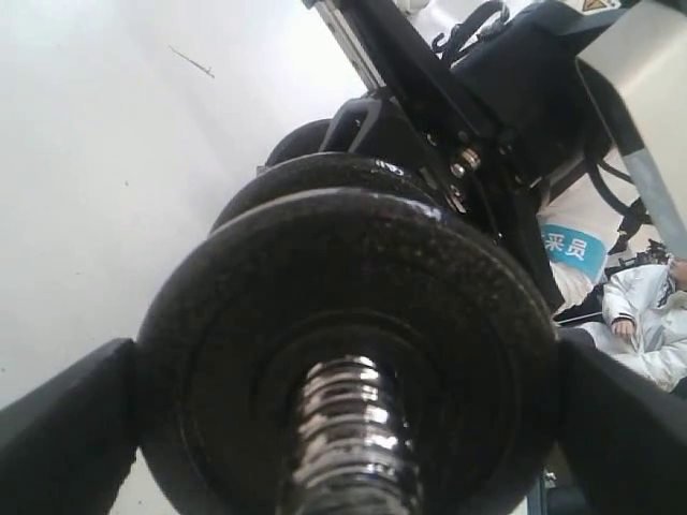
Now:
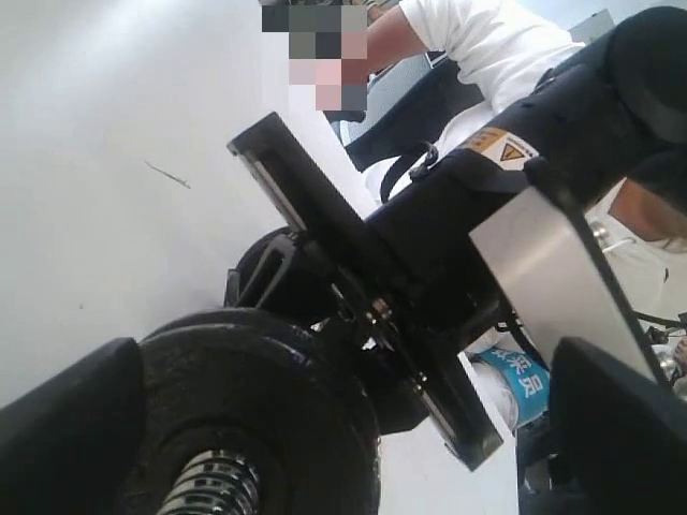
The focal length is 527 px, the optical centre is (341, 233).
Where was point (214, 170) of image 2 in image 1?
[236, 61]
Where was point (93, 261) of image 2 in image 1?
[132, 143]
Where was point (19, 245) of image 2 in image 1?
[62, 121]
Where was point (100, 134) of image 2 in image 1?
[124, 14]
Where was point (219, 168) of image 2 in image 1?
[240, 61]
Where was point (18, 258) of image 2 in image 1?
[62, 134]
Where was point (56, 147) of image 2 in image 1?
[84, 24]
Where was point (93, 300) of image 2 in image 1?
[137, 181]
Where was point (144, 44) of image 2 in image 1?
out of view
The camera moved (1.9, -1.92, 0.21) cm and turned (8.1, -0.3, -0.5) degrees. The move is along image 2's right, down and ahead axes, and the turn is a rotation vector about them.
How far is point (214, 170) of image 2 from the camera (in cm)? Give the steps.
Same point in image 1: (236, 61)
Lens distortion: small
Corrected for the turn = (236, 61) rotated by (-8.1, 0.3, 0.5) degrees = (244, 140)
Disparity in x = 244 - 214 = 30 px
Pixels from centre = 244 - 341 = -97 px
Depth = (focal length * move right - pixels from centre * move ahead) / disparity = (527 * 1.9 - (-97) * 0.21) / 30 = (1001.3 - (-20.37)) / 30 = 1021.67 / 30 = 34.1 cm
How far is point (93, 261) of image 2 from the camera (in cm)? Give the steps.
Same point in image 1: (132, 143)
Lens distortion: small
Corrected for the turn = (132, 143) rotated by (-8.1, 0.3, 0.5) degrees = (139, 217)
Disparity in x = 139 - 93 = 46 px
Pixels from centre = 139 - 341 = -202 px
Depth = (focal length * move right - pixels from centre * move ahead) / disparity = (527 * 1.9 - (-202) * 0.21) / 46 = (1001.3 - (-42.42)) / 46 = 1043.72 / 46 = 22.7 cm
